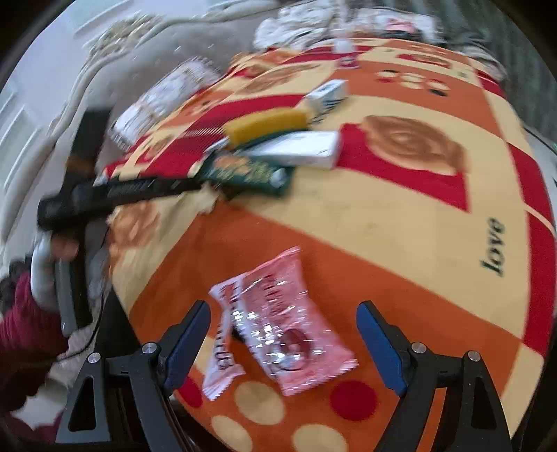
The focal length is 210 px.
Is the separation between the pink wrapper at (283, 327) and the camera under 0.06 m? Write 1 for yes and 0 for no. 0
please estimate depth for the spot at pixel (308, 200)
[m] 0.19 m from the camera.
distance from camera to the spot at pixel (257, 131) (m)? I'd say 0.21 m.
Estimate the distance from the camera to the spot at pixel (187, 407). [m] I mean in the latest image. It's roughly 0.13 m from the lens.
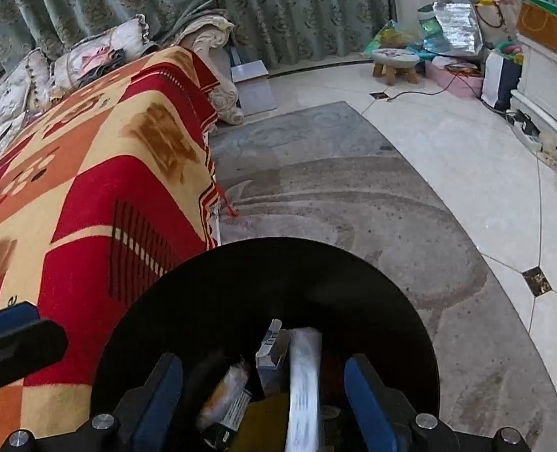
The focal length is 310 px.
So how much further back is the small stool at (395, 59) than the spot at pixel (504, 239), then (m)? It's 0.67 m deeper.
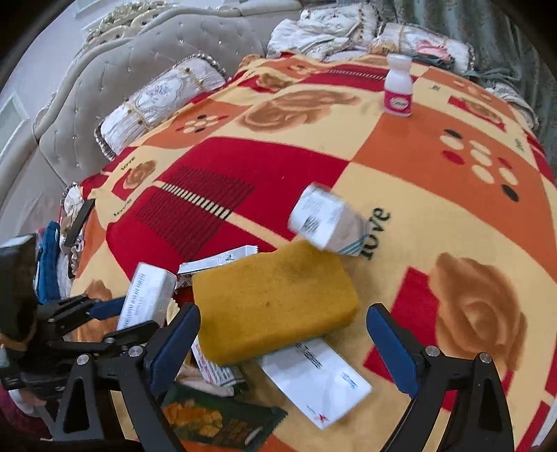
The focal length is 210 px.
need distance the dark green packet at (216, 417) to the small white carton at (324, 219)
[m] 0.13 m or so.
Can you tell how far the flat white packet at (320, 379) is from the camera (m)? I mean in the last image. About 0.11 m.
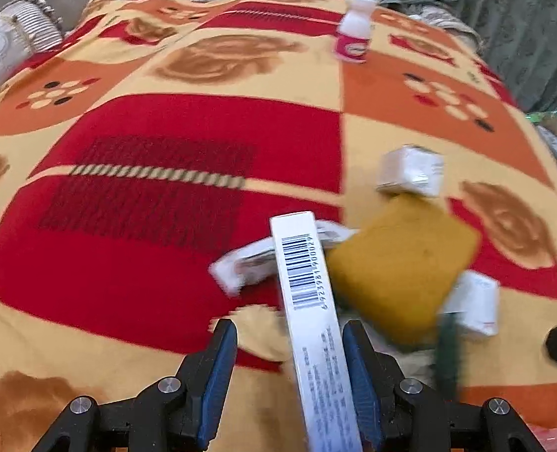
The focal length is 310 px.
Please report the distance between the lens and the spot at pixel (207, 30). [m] Close to 0.44 m.
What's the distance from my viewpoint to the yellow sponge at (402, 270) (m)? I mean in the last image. Looks like 0.14 m.
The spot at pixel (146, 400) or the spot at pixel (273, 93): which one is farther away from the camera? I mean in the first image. That's the spot at pixel (273, 93).
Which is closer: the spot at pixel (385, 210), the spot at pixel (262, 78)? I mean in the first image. It looks like the spot at pixel (385, 210) is nearer.
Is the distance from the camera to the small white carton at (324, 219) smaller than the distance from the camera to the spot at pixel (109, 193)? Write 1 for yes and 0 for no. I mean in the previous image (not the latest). 1
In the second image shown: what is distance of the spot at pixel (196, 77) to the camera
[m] Close to 0.92 m.
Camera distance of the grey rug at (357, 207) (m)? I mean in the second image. I'd estimate 0.87 m.
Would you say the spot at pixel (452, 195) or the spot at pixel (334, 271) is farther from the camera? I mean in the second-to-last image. I think the spot at pixel (452, 195).
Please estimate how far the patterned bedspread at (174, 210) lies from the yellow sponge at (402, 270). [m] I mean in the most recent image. I'd say 0.15 m.
